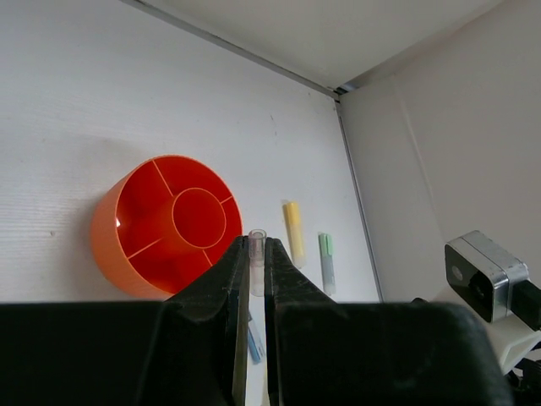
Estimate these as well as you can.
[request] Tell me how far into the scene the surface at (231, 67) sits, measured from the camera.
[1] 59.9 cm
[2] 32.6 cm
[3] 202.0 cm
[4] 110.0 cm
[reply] [1]
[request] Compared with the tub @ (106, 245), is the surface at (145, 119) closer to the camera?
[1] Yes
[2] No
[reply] [2]
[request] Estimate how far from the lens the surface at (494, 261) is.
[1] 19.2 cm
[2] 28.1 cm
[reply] [1]
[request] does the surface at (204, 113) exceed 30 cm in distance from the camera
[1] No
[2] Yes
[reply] [2]
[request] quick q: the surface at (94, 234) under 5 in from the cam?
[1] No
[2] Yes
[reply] [1]
